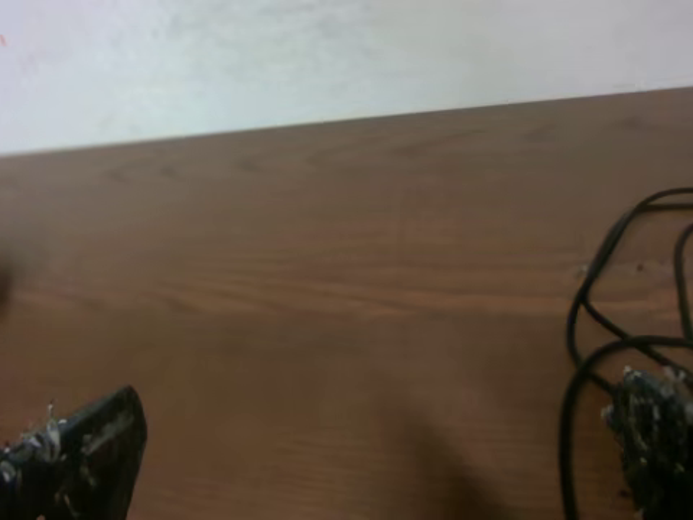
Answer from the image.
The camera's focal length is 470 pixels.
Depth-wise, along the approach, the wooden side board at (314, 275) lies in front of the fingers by 10 inches.
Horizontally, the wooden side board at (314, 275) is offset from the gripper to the left.
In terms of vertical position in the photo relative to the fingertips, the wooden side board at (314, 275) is further up.
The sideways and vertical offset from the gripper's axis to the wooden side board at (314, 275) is 2 inches to the left and 4 inches down.
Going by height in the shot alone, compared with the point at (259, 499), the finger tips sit higher.
